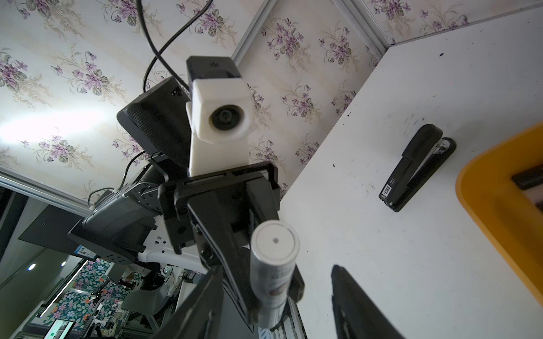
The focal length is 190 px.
Question: Determine whether the black stapler at pixel (428, 150) is wider than 3 centimetres.
Answer: Yep.

